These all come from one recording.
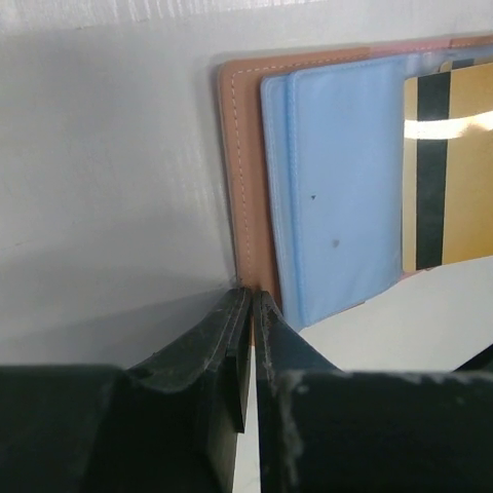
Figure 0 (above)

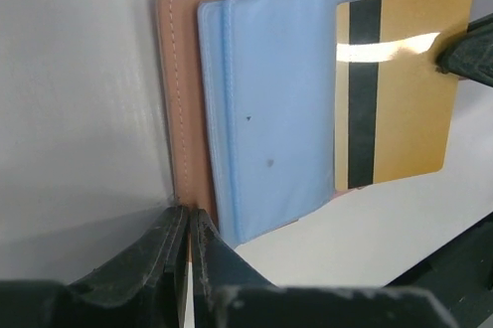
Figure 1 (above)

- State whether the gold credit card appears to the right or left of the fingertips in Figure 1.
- right
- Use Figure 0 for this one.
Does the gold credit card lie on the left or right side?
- right
